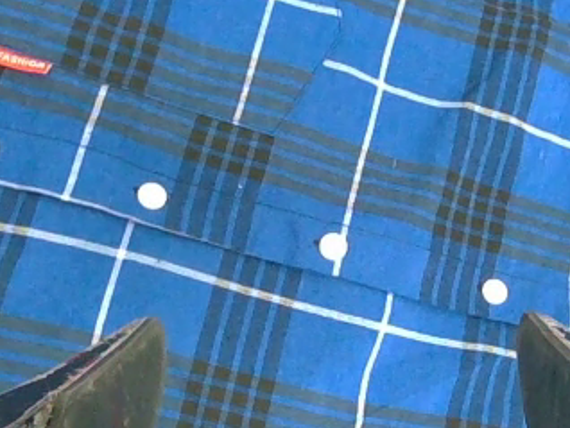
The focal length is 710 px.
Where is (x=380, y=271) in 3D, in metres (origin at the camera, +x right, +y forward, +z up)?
(0.046, 0.330, -0.027)

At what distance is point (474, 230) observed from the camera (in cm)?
34.6

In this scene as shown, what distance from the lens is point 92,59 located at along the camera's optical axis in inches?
13.21

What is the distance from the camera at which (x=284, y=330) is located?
1.059 ft

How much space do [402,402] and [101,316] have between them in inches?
5.61

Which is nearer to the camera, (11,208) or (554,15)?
(11,208)

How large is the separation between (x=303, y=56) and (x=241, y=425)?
0.179m

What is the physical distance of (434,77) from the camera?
1.185ft

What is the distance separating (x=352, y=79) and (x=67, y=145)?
13.9cm

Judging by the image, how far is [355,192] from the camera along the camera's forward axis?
0.340m

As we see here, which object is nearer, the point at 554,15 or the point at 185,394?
the point at 185,394

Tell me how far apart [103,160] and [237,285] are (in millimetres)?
83

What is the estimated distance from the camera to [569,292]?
1.132ft

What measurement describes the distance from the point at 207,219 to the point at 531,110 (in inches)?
7.01

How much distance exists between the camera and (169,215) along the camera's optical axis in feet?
1.069

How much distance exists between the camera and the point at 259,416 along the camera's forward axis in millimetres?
310

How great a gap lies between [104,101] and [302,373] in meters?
0.154

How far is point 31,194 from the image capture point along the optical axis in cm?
32.0

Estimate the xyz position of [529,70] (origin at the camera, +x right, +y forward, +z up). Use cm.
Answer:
(13.0, 36.7, 7.6)

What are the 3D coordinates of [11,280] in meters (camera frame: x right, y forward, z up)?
(-0.117, 0.312, -0.029)
